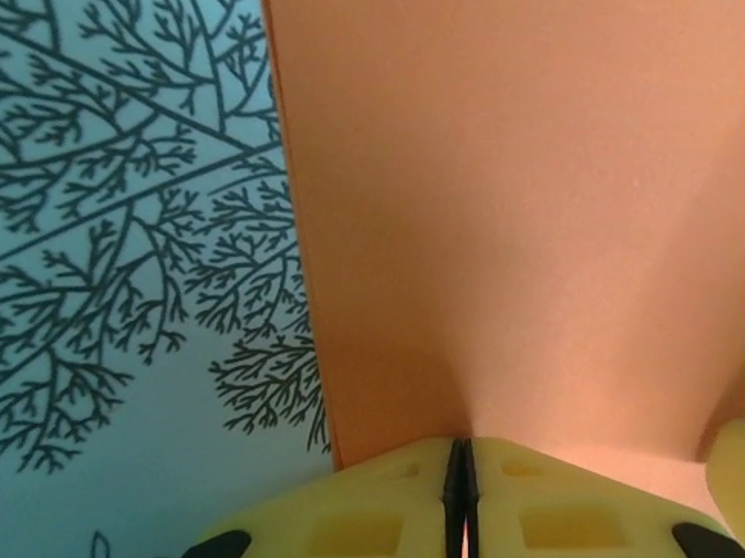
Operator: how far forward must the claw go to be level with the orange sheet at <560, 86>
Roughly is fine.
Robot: About 1 centimeter.
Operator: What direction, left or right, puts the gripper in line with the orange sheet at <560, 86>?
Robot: Pretty sure it's right.
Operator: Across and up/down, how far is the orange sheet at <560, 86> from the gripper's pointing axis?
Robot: It's 0.5 inches to the right and 2.2 inches up in the gripper's frame.
